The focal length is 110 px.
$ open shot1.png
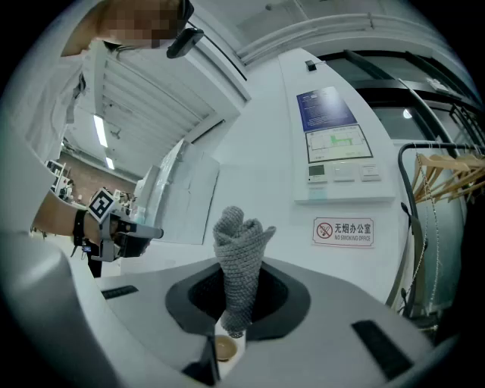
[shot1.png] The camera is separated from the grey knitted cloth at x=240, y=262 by 2.6 inches.
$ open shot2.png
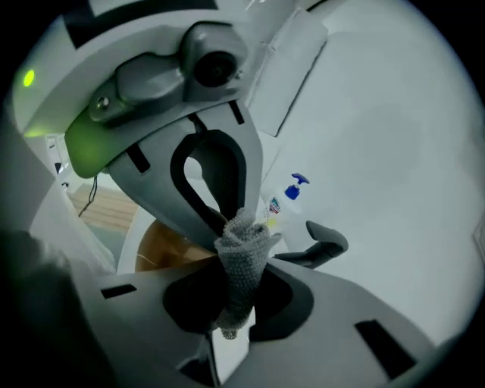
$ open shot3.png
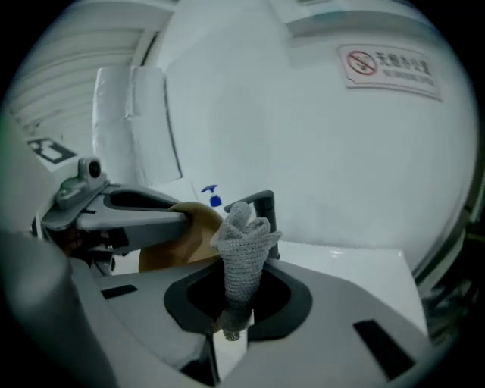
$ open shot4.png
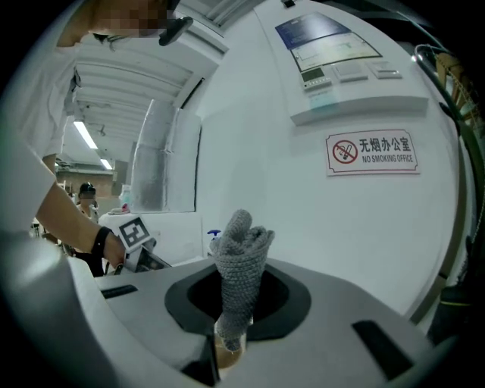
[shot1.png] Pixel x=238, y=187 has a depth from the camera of 29.9 inches.
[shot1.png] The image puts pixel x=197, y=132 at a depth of 62.5 inches.
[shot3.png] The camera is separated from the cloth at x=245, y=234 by 3.0 inches.
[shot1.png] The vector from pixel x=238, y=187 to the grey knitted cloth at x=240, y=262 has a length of 27.6 inches.
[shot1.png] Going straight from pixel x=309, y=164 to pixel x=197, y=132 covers 68.0 inches.
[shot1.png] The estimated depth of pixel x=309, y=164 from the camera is 18.9 inches.
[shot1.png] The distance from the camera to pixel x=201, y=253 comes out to 26.6 inches.
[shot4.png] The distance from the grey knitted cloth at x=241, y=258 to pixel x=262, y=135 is 17.1 inches.
